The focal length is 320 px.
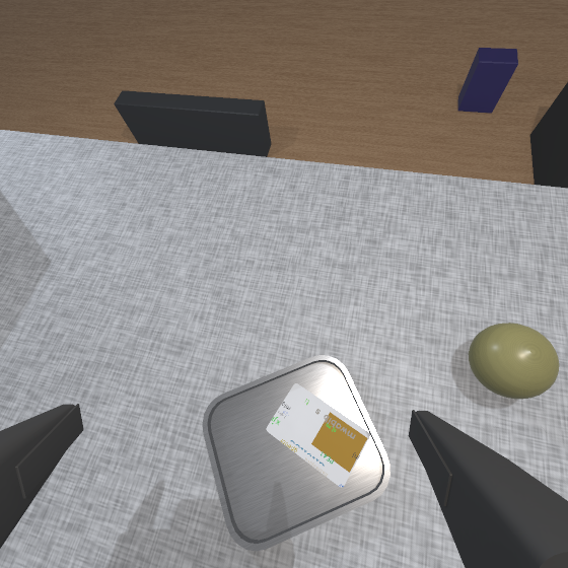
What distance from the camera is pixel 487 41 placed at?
1.97m

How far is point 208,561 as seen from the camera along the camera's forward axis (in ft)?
0.92

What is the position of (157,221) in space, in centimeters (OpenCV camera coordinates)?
(-17.2, -8.5, 44.1)

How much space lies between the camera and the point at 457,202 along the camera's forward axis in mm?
407

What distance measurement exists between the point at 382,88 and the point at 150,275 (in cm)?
200.2

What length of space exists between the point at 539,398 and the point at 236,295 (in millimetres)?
322

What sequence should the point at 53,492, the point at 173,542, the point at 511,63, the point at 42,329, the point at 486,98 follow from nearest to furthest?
the point at 173,542 < the point at 53,492 < the point at 42,329 < the point at 511,63 < the point at 486,98

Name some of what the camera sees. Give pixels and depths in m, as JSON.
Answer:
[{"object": "ball", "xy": [513, 360], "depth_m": 0.265}, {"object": "tray", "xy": [274, 474], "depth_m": 0.301}, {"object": "card", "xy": [318, 434], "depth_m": 0.310}]

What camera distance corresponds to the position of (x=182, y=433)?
0.33m

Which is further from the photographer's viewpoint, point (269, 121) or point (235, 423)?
point (269, 121)

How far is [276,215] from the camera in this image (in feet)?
1.40

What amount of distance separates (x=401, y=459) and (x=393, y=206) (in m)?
0.29

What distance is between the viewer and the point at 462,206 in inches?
15.89

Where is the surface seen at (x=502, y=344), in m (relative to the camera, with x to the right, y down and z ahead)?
(0.185, 0.051, 0.274)

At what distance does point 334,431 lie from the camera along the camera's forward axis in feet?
1.02

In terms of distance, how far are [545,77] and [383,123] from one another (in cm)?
93.8

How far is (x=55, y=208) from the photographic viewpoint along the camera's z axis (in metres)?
0.47

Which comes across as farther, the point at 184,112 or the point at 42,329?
the point at 184,112
